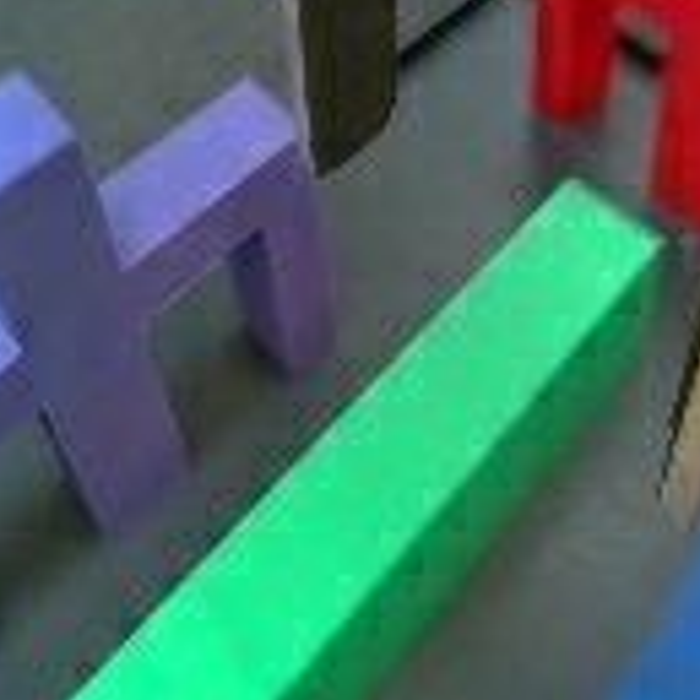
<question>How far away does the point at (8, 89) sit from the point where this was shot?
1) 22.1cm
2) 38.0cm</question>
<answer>1</answer>
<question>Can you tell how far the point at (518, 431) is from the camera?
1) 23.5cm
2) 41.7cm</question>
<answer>1</answer>
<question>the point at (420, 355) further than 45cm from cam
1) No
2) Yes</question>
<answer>1</answer>
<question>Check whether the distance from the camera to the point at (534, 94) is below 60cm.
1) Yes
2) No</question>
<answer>1</answer>
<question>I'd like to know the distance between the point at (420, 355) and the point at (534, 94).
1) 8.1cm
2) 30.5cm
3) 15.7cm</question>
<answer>3</answer>
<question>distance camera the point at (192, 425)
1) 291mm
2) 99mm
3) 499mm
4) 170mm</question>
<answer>1</answer>
